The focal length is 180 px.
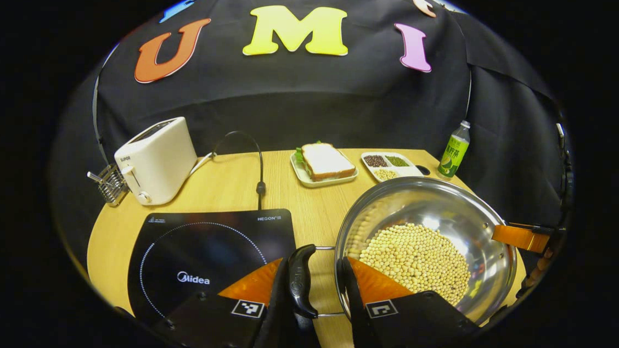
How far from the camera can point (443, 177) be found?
0.37 meters

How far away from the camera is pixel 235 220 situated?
22.6 centimetres

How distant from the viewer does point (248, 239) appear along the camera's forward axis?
20.0 centimetres

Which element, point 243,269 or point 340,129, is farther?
point 340,129

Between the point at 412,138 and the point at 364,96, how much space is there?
28.3 cm

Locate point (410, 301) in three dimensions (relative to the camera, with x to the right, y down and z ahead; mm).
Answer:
(50, 72, 54)

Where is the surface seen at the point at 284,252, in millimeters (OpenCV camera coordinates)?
(-31, 105, 189)

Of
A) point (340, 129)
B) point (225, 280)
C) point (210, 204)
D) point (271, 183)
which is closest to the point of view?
point (225, 280)

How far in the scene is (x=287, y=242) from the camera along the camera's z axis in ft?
0.67

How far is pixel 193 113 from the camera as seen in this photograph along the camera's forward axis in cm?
45.0

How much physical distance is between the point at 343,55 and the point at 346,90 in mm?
147

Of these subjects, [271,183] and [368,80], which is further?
[368,80]

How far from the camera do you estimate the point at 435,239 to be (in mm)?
194

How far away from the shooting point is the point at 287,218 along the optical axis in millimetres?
240

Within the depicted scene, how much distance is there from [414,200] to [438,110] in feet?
1.91

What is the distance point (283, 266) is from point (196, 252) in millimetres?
140

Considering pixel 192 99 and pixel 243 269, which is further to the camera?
pixel 192 99

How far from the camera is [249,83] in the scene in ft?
1.48

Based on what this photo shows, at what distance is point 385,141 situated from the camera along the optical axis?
24.97 inches

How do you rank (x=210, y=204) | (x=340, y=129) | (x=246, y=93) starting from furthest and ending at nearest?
(x=340, y=129)
(x=246, y=93)
(x=210, y=204)

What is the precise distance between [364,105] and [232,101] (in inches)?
17.20

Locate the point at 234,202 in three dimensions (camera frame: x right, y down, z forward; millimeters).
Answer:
(-146, 60, 315)

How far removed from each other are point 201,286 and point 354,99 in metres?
0.65
